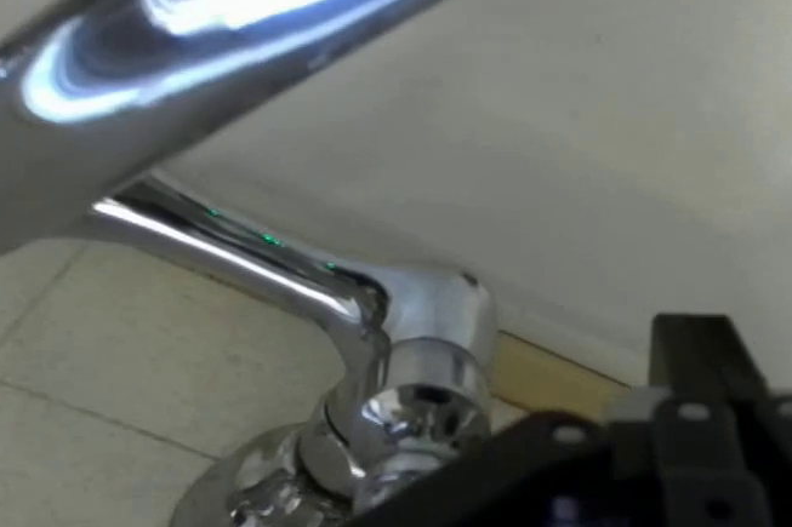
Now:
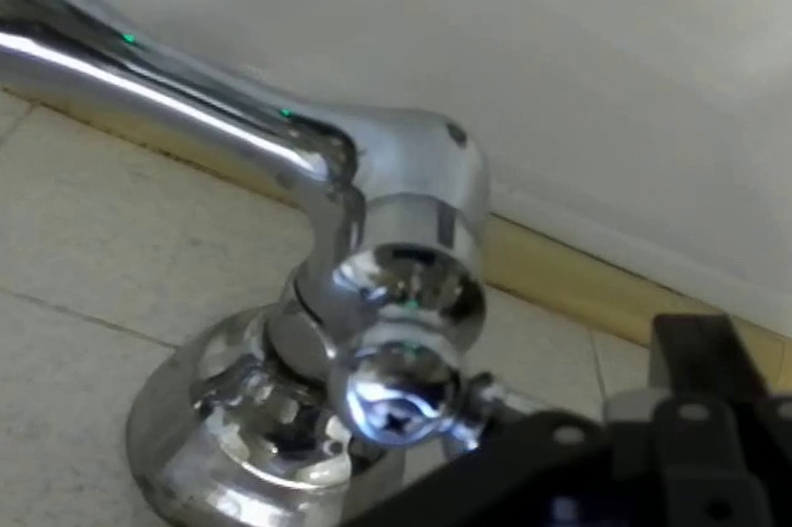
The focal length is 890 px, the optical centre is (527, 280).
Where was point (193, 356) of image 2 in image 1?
[231, 469]
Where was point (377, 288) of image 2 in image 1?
[399, 423]
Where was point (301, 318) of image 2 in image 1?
[329, 438]
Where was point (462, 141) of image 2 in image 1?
[475, 286]
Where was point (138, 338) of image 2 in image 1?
[181, 449]
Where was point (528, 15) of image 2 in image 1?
[543, 146]
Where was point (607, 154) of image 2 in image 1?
[614, 276]
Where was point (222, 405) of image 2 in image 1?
[255, 514]
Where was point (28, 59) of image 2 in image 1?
[119, 223]
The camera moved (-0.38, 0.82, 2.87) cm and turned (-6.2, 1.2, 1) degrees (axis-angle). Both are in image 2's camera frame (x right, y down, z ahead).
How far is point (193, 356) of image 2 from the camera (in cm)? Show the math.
Same point in image 1: (231, 469)
Lens distortion: small
Corrected for the turn = (231, 469) rotated by (6.2, -1.2, -1) degrees = (218, 376)
Parallax in x = 218 - 193 = 25 px
Pixels from centre = 218 - 527 = -309 px
Depth = (focal length * move right - pixels from centre * move ahead) / parallax = (890 * (-0.38) - (-309) * 2.87) / 25 = (-338.2 - (-886.83)) / 25 = 548.63 / 25 = 21.9 cm
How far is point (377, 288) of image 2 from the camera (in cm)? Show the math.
Same point in image 1: (399, 423)
Lens distortion: small
Corrected for the turn = (399, 423) rotated by (6.2, -1.2, -1) degrees = (383, 328)
Parallax in y = 328 - 288 = 40 px
Pixels from centre = 328 - 280 = 48 px
Depth = (focal length * move down - pixels from centre * move ahead) / parallax = (890 * 0.82 - 48 * 2.87) / 40 = (729.8 - 137.76) / 40 = 592.04 / 40 = 14.8 cm
